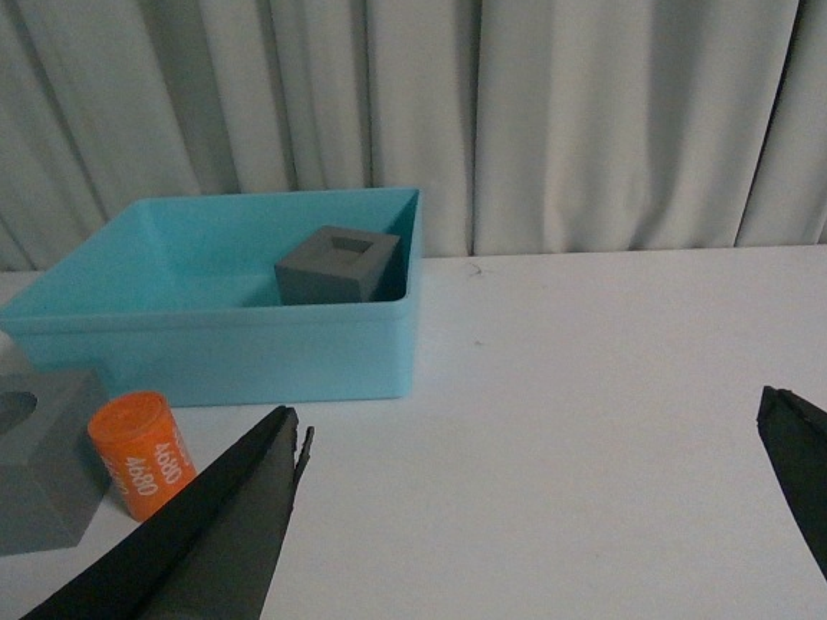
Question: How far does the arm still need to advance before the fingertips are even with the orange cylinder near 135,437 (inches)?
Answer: 7.1

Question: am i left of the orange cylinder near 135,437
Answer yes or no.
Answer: no

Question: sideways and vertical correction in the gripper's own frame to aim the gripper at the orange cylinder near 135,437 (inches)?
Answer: left 8.3, down 7.5

